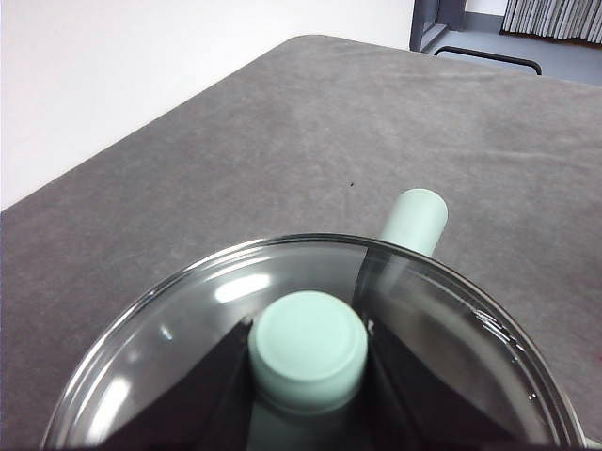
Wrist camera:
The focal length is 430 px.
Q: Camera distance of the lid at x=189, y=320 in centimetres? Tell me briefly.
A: Roughly 17.0 cm.
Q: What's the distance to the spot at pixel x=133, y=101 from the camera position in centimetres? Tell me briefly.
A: Roughly 52.8 cm.
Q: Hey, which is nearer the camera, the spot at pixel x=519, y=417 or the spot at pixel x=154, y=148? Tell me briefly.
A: Should be the spot at pixel x=519, y=417.
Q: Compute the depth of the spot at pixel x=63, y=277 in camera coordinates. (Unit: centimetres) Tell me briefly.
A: I'd estimate 36.5 cm.
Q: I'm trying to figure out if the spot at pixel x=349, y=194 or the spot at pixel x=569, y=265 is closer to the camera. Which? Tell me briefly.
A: The closer one is the spot at pixel x=569, y=265.
